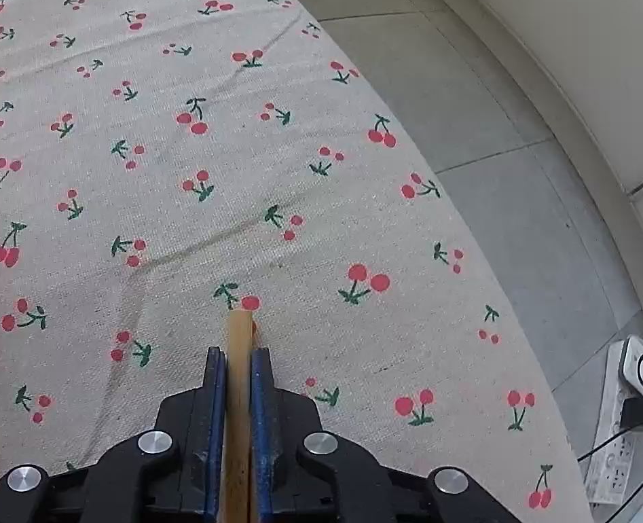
* **direct distance the cherry-print tablecloth at (x=138, y=103)–the floor at (x=480, y=124):** 20 inches.
* **proximity winner the cherry-print tablecloth at (x=138, y=103) vs the pale wooden chopstick at (x=240, y=463):** The pale wooden chopstick.
* **the point at (x=419, y=293) ↔ the pale wooden chopstick at (x=240, y=463) distance:** 3 inches.
* **farther from viewpoint the point at (x=409, y=162) vs the point at (x=580, y=262):** The point at (x=580, y=262).
* **true distance the point at (x=409, y=162) to the point at (x=354, y=356):** 3 inches.
